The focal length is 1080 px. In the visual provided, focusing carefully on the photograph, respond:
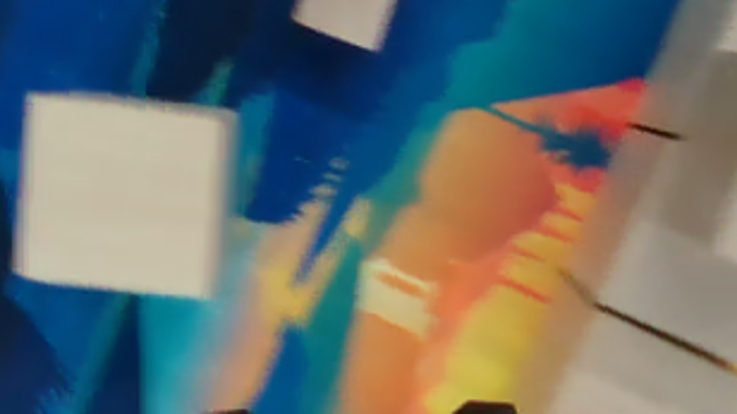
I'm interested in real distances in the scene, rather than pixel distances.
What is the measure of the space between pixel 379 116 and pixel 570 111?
73 millimetres

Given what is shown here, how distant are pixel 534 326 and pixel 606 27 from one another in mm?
117

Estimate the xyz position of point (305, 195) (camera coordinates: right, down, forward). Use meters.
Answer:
(-0.024, -0.005, 0.410)

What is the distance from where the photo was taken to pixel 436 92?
1.333 feet

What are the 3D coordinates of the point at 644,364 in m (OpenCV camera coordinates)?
(0.091, 0.052, 0.361)

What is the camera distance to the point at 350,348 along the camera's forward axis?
419 millimetres

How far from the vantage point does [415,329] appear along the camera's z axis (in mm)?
419

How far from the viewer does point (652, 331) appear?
363 millimetres

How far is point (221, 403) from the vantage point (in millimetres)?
421

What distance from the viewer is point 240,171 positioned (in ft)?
1.34

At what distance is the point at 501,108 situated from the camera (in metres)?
0.41

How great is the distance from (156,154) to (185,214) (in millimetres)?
21

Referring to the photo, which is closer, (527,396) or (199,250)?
(199,250)

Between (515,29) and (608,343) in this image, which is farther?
(515,29)

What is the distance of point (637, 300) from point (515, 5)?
0.393 feet

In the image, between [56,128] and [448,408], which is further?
[448,408]

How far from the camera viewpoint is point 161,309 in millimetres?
415

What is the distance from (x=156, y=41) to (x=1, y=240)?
9.6 centimetres

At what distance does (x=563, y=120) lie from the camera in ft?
1.34

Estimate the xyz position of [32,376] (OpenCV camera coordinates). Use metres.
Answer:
(-0.128, 0.065, 0.417)

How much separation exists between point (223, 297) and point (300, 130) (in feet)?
0.23
